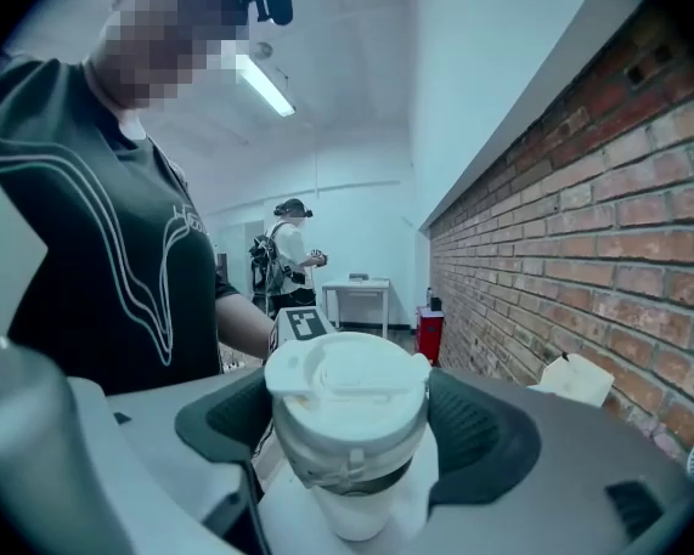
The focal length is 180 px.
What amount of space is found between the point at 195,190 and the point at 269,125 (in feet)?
5.98

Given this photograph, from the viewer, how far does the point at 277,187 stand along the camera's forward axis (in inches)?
99.12

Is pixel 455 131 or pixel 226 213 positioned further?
pixel 226 213

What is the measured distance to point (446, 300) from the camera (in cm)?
142.2

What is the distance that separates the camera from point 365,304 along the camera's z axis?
2375 millimetres

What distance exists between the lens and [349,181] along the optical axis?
2.29m

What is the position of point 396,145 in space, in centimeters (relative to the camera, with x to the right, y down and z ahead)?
(66.0, -177.7, 207.9)

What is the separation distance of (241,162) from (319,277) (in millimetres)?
2431

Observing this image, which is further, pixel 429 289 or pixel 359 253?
pixel 359 253

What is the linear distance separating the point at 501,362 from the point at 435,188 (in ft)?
3.73

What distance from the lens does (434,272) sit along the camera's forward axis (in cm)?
189.0

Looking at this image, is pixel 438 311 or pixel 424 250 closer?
pixel 438 311

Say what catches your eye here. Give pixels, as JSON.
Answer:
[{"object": "lid", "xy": [345, 386]}]

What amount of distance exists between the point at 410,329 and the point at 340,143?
2.76m

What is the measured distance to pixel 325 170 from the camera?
2.34 meters

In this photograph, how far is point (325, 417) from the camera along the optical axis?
0.06 meters

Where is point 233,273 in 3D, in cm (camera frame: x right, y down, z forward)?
(-189.1, -5.8, 279.2)

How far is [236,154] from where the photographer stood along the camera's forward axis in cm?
257.0
